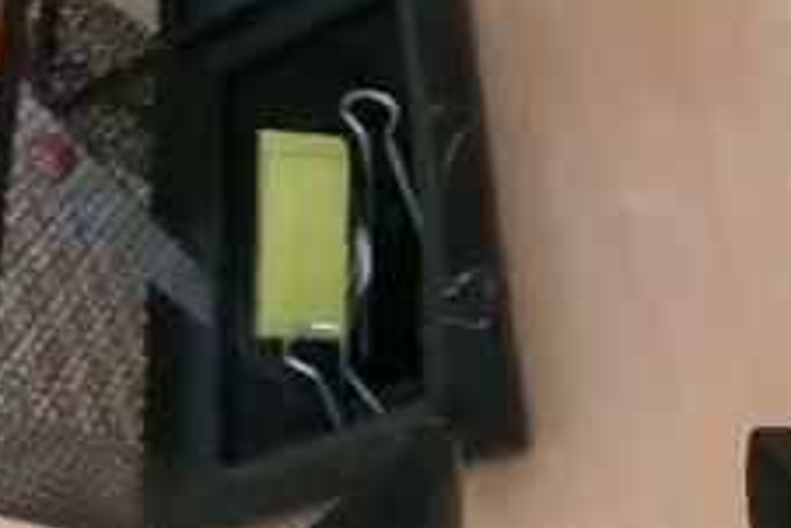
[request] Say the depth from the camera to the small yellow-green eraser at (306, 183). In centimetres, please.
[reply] Roughly 26.3 cm.
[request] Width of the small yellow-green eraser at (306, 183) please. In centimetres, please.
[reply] Approximately 2.1 cm.
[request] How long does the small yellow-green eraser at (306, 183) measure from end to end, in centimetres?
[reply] around 4.8 cm
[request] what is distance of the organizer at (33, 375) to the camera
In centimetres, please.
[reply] Depth: 20.6 cm.
